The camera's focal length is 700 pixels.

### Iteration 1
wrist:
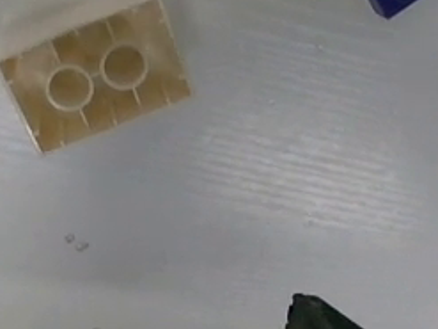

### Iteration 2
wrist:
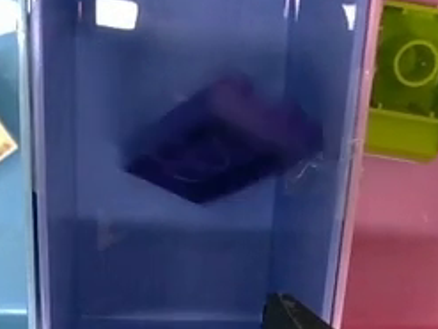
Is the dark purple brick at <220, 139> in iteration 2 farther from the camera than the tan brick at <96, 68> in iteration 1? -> yes
